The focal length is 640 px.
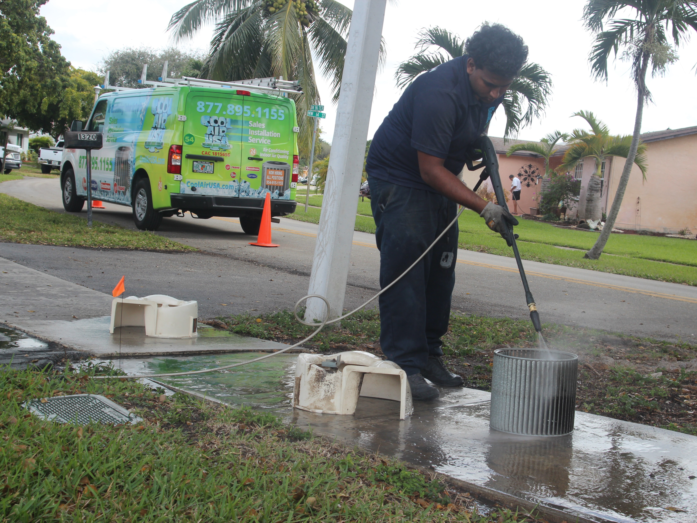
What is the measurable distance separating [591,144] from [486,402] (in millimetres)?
24703

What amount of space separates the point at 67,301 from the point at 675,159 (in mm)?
26493

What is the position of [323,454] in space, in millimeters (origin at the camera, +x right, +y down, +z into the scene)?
(-91, 701, 2342)

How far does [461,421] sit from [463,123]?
146cm

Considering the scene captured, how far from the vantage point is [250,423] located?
2590 millimetres

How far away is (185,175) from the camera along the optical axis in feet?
33.4

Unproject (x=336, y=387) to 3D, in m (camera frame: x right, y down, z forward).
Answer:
(-0.06, 0.57, 2.89)

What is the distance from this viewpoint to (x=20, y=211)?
452 inches

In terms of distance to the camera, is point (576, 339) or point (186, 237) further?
point (186, 237)

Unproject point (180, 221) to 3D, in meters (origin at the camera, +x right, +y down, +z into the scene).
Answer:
(-3.67, -0.89, 14.08)

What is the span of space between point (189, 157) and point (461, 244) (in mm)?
6678

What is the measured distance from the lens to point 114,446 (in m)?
2.13

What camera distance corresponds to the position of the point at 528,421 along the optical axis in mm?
2775

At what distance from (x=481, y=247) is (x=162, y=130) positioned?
7.21 m

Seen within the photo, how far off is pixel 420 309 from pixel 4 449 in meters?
1.97

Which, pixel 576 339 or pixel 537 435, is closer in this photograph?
pixel 537 435

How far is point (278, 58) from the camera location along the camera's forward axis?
20.0 meters

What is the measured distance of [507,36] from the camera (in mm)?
3055

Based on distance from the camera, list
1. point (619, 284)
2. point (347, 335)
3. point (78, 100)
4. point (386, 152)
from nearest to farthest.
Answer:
point (386, 152)
point (347, 335)
point (619, 284)
point (78, 100)

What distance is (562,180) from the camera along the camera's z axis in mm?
28875

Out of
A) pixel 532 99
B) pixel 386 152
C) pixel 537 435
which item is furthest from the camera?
pixel 532 99

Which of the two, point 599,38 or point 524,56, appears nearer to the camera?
point 524,56

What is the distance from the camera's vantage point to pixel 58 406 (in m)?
2.55
